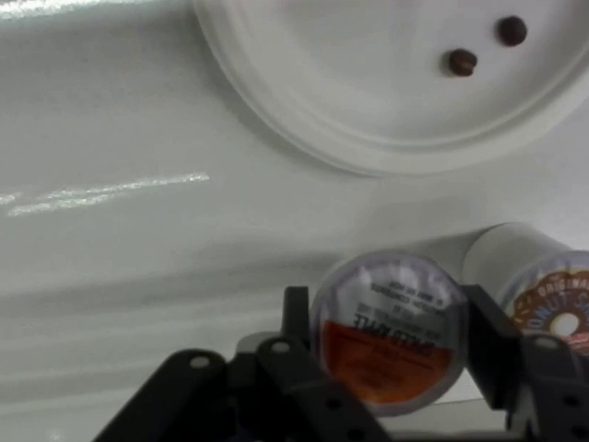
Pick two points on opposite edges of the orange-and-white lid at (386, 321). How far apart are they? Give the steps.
Physical size ≈ 5.1 cm
Edge pixels: (331, 272), (454, 381)
Apparent size = sqrt((454 - 331)^2 + (381 - 272)^2) = 164 px
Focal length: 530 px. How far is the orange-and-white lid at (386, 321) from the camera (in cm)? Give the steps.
Depth = focal length * physical size / apparent size = 530 * 5.1 / 164 = 16.5 cm
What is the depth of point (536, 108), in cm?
18.4
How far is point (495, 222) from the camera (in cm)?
21.2
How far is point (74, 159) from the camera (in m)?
0.20
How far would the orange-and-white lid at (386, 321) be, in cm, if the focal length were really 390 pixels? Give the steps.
Depth = focal length * physical size / apparent size = 390 * 5.1 / 164 = 12.1 cm
